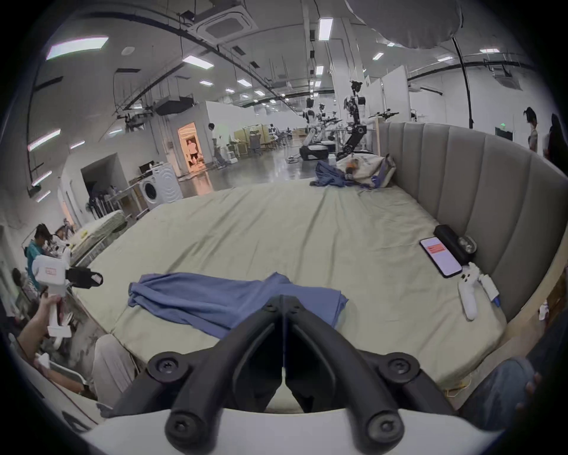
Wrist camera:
Taking the surface at [403, 117] as the reference, the surface at [169, 187] is farther away by 1.0 m.
The surface at [167, 192] has a depth from the camera of 2.7 m.
The estimated distance from the surface at [403, 117] to the surface at [174, 158] is 8.4 m.
Between the surface at [405, 316] and the surface at [225, 303], the one more in the foreground is the surface at [405, 316].
From the surface at [169, 187] to the surface at [405, 316] it is 3.7 m.
The estimated depth of the surface at [226, 159] from the camera is 6.2 m.
The z-distance from the camera to the surface at [174, 158] is 6.3 m.
